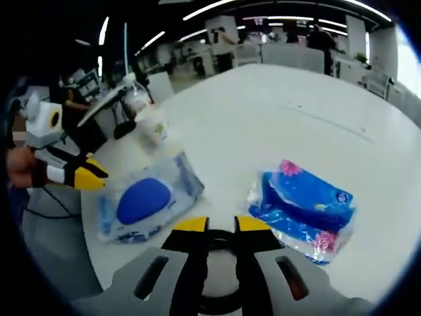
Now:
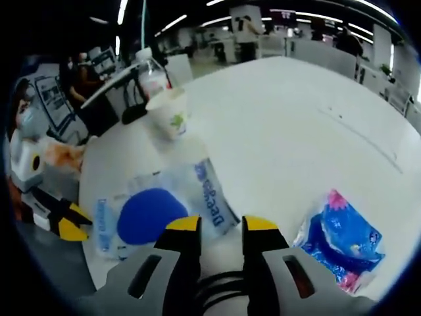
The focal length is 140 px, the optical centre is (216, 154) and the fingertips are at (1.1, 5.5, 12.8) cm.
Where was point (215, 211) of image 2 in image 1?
[188, 184]
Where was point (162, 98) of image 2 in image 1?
[146, 112]
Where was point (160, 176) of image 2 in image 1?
[149, 170]
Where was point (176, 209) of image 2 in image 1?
[163, 191]
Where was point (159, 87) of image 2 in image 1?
[143, 104]
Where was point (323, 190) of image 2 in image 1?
[277, 163]
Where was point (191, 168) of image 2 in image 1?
[171, 160]
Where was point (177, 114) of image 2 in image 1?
[158, 123]
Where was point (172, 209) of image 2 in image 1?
[160, 191]
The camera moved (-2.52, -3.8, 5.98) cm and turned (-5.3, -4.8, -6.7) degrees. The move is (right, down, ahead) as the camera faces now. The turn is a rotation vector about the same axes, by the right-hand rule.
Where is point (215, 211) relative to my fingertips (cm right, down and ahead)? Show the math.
Same point in image 1: (188, 184)
Lens distortion: too large to triangulate
Depth ~ 13.2 cm
Right of the camera ~ -0.1 cm
Down from the camera ~ 5.7 cm
From the fingertips = (right, down, depth) - fingertips = (-0.1, 5.7, 13.2) - (1.1, 5.5, 12.8) = (-1.2, 0.2, 0.4) cm
Between the fingers? yes
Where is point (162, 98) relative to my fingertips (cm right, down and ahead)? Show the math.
Same point in image 1: (146, 112)
Lens distortion: too large to triangulate
Depth ~ 22.8 cm
Right of the camera ~ -9.9 cm
Down from the camera ~ -10.2 cm
From the fingertips = (right, down, depth) - fingertips = (-9.9, -10.2, 22.8) - (1.1, 5.5, 12.8) = (-11.0, -15.7, 10.0) cm
Between the fingers? no
